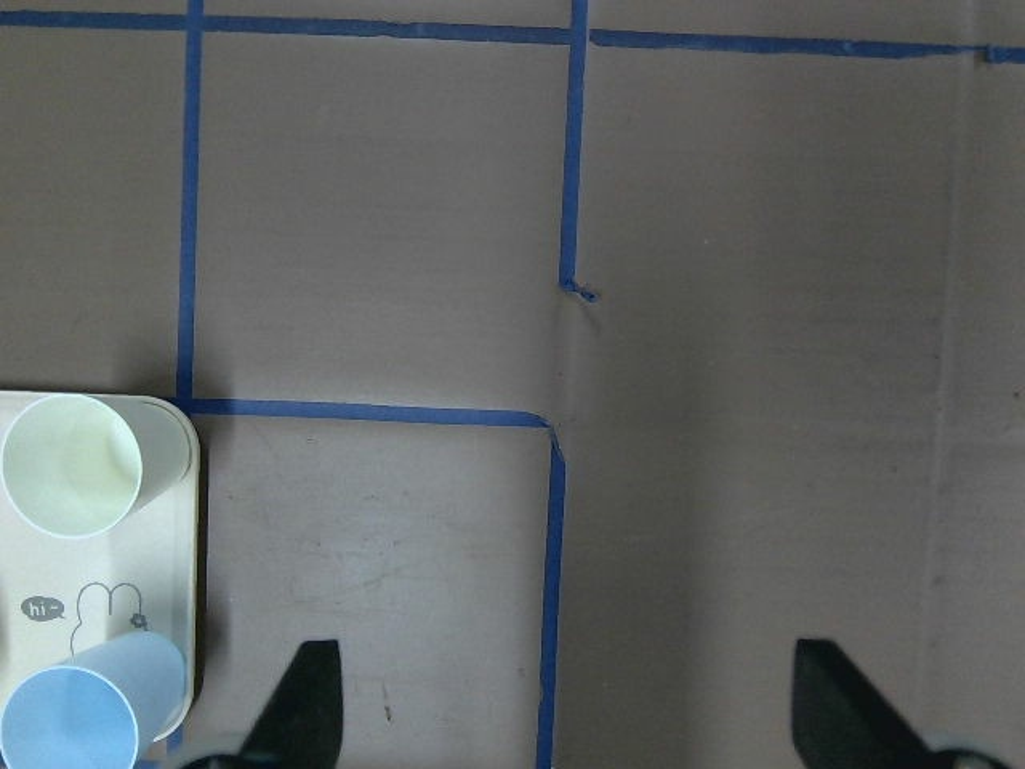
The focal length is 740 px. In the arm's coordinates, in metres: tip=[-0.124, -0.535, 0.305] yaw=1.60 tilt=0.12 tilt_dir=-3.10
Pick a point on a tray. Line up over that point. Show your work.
Tray: pixel (72, 593)
Where the gripper would land: (542, 481)
Gap right in the image ≈ -0.306 m
Gap up in the image ≈ -0.067 m
Image right, in the arm's axes = (cos(yaw), sin(yaw)) = (cos(1.60), sin(1.60)) = (-0.029, 1.000)
Image up, in the arm's axes = (-sin(yaw), cos(yaw)) = (-1.000, -0.029)
Move = gap right × image right + gap up × image up = -0.306 × (-0.029, 1.000) + (-0.067) × (-1.000, -0.029) = (0.076, -0.304) m
Target = tip + move = (-0.124, -0.535) + (0.076, -0.304) = (-0.048, -0.839) m
Distance to move = √(0.076² + (-0.304)²) = 0.313 m
Lined up before moving (within 0.02 m)? 0.313 ≥ 0.02, so no
